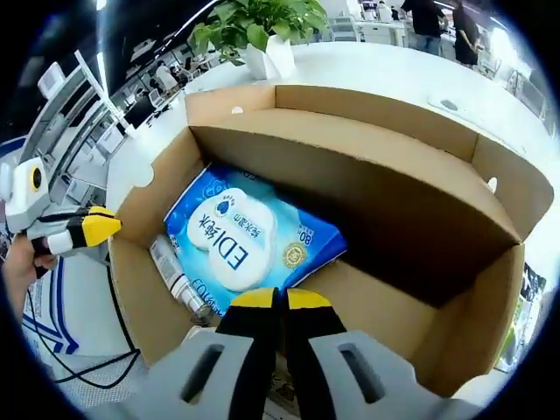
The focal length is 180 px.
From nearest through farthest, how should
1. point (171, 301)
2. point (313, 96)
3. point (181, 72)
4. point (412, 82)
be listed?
point (171, 301), point (313, 96), point (412, 82), point (181, 72)

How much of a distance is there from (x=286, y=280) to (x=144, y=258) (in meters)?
0.165

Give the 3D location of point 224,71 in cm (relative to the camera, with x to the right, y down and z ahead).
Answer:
(-31.6, -77.1, 80.6)

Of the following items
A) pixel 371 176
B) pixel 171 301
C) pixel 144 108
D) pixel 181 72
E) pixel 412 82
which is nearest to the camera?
pixel 371 176

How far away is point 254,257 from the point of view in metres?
0.132

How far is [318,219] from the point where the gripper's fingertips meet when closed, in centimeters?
4.9

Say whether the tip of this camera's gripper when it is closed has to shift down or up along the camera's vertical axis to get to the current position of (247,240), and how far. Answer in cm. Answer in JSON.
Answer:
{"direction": "up", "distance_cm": 2.9}

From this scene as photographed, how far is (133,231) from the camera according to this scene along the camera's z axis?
161 mm

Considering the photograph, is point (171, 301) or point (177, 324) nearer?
point (177, 324)

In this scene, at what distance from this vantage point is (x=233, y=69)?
74.5 cm

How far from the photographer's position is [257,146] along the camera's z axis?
0.126 metres

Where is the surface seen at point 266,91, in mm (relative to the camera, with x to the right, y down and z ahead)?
(-21, -176, 242)

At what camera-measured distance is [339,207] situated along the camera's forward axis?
11.6cm

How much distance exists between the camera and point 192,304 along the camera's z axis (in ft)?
0.431

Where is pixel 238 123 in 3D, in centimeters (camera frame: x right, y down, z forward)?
(-3.8, -7.5, 15.2)

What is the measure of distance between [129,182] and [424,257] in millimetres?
636

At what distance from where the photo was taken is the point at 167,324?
0.329 feet

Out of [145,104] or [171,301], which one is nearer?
[171,301]

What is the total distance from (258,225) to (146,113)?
2.800m

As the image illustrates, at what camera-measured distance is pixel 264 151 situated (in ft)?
0.412

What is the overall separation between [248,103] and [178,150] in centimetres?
12.1

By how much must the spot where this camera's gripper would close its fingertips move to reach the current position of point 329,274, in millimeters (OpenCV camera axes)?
(28, -2, 9)

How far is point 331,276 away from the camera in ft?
0.444

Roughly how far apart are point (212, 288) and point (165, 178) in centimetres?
13.0

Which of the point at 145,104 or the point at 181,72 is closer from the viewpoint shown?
the point at 145,104

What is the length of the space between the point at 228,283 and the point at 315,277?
6.8 cm

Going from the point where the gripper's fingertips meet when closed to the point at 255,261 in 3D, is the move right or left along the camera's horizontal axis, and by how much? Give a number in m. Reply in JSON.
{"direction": "left", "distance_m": 0.030}
